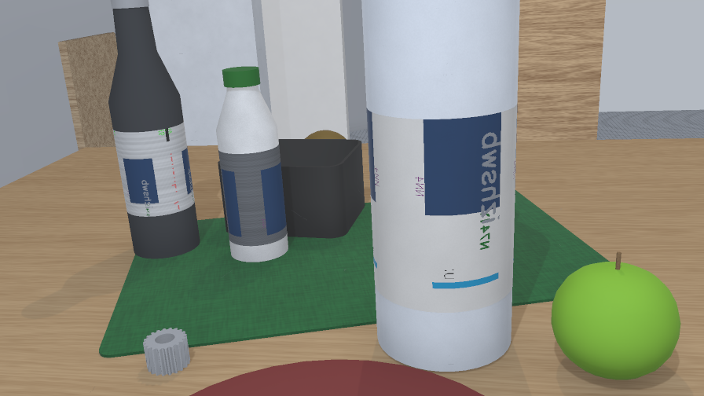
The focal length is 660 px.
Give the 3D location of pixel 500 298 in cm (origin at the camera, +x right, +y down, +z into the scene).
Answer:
(8.9, 6.0, 39.8)

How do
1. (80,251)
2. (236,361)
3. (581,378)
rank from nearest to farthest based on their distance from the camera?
(581,378) → (236,361) → (80,251)

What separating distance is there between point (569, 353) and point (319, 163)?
0.379 metres

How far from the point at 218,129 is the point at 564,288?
1.003 ft

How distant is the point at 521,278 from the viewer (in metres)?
0.515

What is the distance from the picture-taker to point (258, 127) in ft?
1.770

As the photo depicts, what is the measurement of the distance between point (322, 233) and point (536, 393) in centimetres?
28.1

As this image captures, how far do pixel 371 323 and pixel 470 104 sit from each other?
18.5 cm

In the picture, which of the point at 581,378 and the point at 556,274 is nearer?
the point at 581,378

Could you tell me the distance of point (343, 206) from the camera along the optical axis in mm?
612

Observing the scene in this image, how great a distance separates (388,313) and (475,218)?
8.5 cm

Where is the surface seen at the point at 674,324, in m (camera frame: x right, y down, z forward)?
(0.177, 0.070, 0.364)

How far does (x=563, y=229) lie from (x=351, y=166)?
0.204 m

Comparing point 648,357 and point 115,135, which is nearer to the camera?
point 648,357

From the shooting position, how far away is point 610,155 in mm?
833

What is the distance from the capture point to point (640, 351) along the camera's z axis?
0.357 metres

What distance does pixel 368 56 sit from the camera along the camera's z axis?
370 mm

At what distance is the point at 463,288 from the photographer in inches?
15.10

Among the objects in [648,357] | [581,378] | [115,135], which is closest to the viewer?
[648,357]

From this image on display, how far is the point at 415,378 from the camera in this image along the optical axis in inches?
14.65

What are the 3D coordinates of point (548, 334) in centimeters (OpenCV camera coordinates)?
(13.0, 9.0, 43.9)

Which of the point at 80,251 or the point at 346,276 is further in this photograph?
the point at 80,251

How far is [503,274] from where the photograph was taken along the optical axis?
1.298 ft
